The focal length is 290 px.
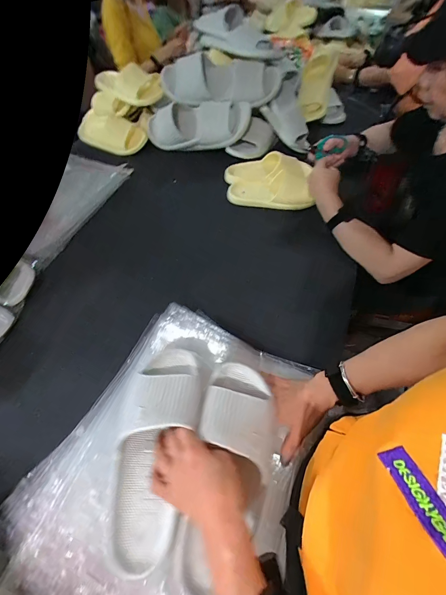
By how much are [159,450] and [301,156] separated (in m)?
0.862

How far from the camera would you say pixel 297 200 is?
88.7cm

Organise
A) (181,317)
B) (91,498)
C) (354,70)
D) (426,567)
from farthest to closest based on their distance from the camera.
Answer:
(354,70) > (181,317) > (91,498) > (426,567)

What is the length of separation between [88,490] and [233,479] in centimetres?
22.7

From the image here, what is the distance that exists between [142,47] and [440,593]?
6.494 feet

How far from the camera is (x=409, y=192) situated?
0.829 m

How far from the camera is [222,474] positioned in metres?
0.309

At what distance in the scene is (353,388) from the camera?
39.7 cm

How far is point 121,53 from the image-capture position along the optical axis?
1494 millimetres

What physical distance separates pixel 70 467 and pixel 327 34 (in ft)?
7.263

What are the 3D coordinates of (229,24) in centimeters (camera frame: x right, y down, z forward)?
(2.2, -89.8, 94.3)

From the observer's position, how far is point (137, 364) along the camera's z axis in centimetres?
49.3

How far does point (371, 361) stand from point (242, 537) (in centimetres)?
25.8

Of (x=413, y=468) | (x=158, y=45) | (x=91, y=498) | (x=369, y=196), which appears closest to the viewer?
(x=413, y=468)

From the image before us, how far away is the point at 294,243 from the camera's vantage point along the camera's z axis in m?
0.772

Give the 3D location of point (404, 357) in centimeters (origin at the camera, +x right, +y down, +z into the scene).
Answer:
(22.7, 7.5, 35.8)

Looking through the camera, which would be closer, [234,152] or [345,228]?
[345,228]

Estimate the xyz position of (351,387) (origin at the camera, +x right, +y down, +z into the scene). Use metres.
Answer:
(0.179, 0.125, 0.397)

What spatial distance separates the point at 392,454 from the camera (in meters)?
0.170

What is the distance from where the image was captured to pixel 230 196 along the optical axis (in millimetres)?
821

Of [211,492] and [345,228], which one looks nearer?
[211,492]

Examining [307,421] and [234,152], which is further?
[234,152]
